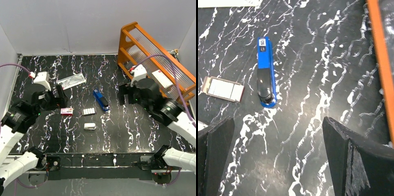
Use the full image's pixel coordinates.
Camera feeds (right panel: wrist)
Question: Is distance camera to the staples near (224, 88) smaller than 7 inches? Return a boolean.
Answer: false

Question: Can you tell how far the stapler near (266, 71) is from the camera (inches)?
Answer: around 13.3 inches

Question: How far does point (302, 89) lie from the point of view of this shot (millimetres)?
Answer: around 392 millimetres

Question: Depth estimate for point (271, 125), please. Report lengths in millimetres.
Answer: around 377 millimetres

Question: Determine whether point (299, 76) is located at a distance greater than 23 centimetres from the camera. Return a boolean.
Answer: true

